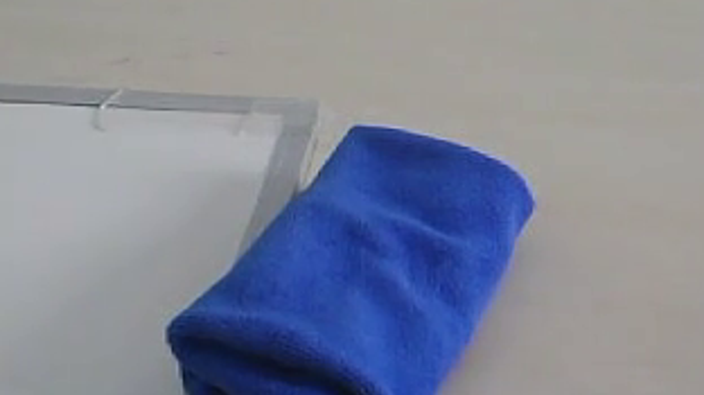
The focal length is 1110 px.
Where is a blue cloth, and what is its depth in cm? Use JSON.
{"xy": [317, 353], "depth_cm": 32.1}
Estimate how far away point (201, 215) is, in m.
0.451
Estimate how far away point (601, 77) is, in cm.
56.0
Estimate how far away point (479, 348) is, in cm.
39.5
